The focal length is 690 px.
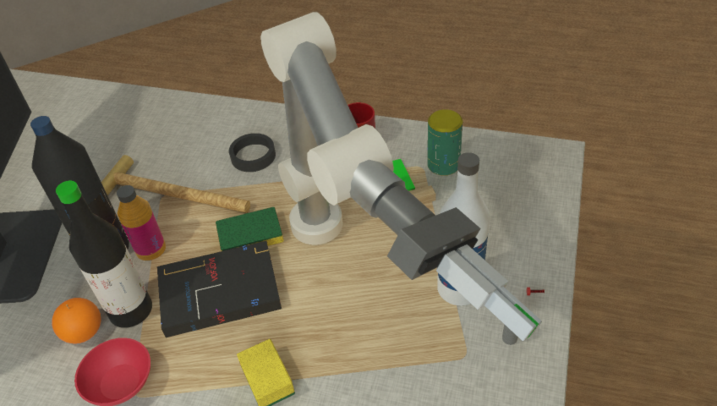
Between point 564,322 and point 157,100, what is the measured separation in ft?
3.39

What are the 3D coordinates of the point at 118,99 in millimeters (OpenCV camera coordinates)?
(-564, -244, 1620)

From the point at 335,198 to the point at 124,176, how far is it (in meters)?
0.72

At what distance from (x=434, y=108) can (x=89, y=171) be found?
191.0 cm

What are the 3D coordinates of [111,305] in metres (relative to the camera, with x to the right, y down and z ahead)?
(-0.404, 0.168, 1.126)

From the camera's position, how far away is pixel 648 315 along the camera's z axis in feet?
6.95

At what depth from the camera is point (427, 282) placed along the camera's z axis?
3.932 ft

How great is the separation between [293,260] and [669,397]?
127.8 cm

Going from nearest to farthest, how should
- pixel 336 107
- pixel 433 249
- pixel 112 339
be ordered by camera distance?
pixel 433 249, pixel 336 107, pixel 112 339

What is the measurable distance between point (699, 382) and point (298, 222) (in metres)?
1.36

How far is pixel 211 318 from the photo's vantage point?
114.9 cm

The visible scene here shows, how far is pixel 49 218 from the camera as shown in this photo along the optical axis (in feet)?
4.43

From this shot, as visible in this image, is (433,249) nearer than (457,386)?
Yes

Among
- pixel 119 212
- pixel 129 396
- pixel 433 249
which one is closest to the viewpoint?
pixel 433 249

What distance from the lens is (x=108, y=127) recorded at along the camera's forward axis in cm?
155.1

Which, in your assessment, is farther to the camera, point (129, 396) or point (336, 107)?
point (129, 396)

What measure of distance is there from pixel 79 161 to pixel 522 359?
0.78m

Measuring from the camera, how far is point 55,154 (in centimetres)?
109.3

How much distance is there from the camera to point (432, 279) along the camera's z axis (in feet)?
3.95

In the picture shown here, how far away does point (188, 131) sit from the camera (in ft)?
5.00

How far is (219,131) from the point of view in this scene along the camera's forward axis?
4.975 feet

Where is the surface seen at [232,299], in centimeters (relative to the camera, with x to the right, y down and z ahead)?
(-21.3, 16.3, 116.7)
